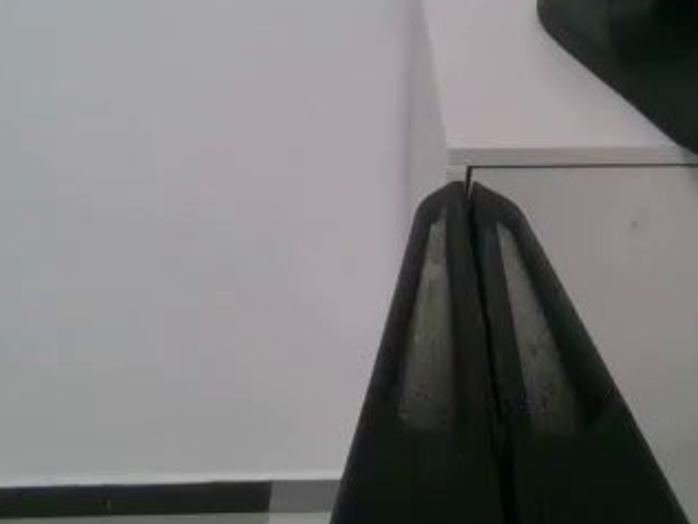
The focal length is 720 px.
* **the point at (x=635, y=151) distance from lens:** 339 mm
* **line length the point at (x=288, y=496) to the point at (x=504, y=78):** 808 mm
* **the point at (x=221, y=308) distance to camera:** 825 mm
